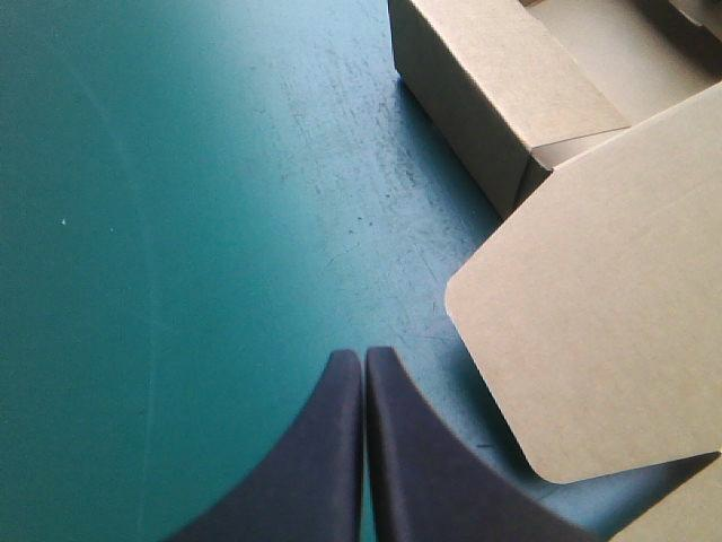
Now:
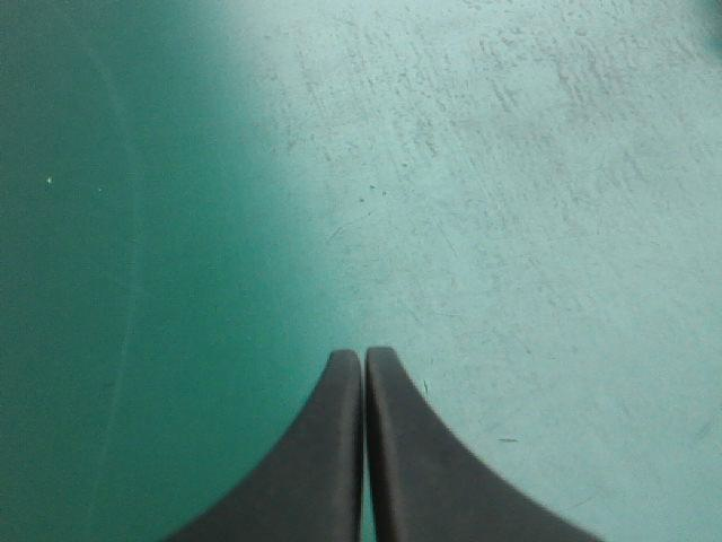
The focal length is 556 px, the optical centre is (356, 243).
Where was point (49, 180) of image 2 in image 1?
[63, 222]
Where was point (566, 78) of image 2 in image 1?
hidden
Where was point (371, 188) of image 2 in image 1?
[359, 219]
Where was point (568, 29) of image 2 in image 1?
hidden
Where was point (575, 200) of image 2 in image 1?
hidden
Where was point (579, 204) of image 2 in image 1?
hidden
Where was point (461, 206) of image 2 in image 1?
[440, 233]
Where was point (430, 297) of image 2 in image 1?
[415, 321]
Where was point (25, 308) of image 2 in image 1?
[58, 346]
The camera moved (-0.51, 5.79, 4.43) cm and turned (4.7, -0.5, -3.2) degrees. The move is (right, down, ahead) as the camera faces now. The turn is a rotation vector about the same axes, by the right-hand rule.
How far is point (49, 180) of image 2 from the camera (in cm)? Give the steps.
Same point in image 1: (63, 222)
Lens distortion: small
Corrected for the turn = (63, 222) rotated by (-4.7, 0.5, 3.2) degrees = (70, 251)
Parallax in y = 251 - 180 = 71 px
Pixels from centre = 251 - 243 = 8 px
Depth = (focal length * move down - pixels from centre * move ahead) / parallax = (556 * 5.79 - 8 * 4.43) / 71 = (3219.24 - 35.44) / 71 = 3183.8 / 71 = 44.8 cm
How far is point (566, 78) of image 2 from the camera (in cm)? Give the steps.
Same point in image 1: hidden, so can't triangulate
Estimated depth: about 43.3 cm
